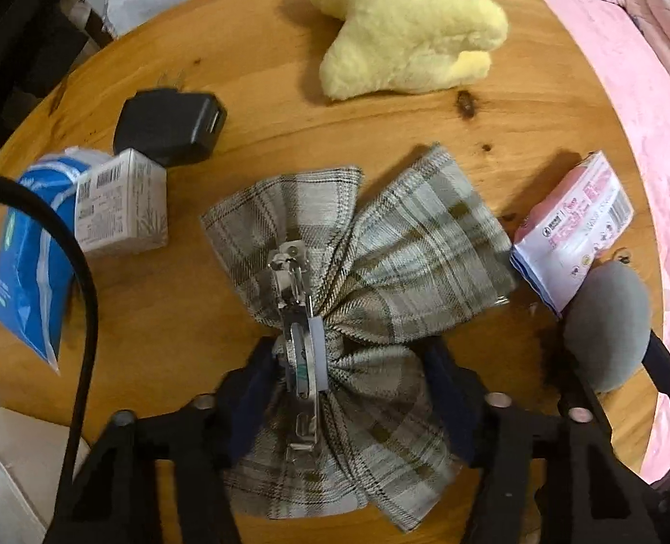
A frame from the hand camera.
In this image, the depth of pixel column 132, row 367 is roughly 13.5 centimetres.
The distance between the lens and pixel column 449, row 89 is 13.2 centimetres.
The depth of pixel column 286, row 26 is 13.5 centimetres.
